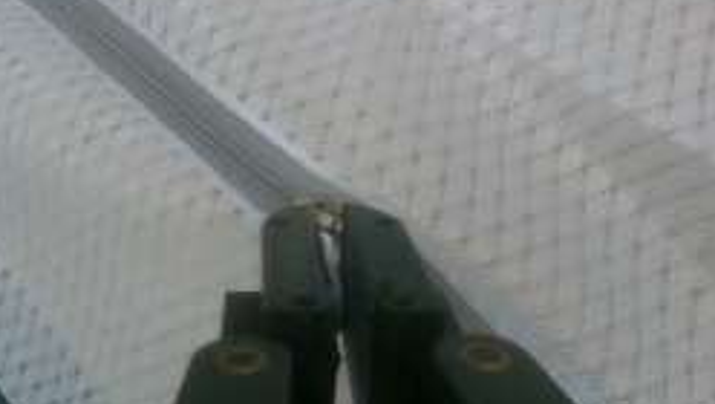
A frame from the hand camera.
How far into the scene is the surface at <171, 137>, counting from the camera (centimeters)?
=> Roughly 16.7 centimeters.
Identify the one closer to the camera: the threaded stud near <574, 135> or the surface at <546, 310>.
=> There isn't a threaded stud in this view.
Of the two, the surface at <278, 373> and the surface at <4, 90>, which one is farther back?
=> The surface at <4, 90>.
